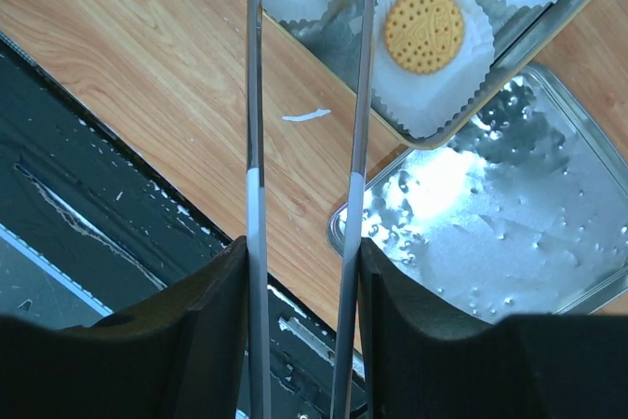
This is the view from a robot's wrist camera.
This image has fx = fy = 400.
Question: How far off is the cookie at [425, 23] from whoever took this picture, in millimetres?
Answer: It's about 239 millimetres away.

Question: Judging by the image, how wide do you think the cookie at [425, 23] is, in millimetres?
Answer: 47 millimetres, roughly.

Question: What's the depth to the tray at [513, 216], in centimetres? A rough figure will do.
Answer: Looks like 29 centimetres.

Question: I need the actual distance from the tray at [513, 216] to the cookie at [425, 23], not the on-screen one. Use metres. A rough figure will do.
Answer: 0.15 metres

